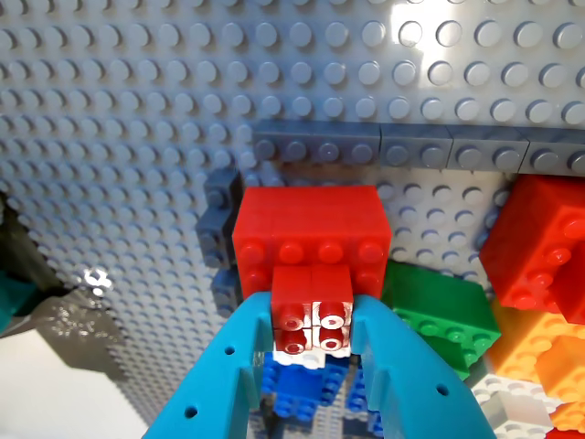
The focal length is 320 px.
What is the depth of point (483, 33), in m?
0.06
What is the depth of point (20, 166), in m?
0.10
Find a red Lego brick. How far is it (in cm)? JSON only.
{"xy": [537, 233], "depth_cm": 7.0}
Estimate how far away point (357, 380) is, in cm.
11.6
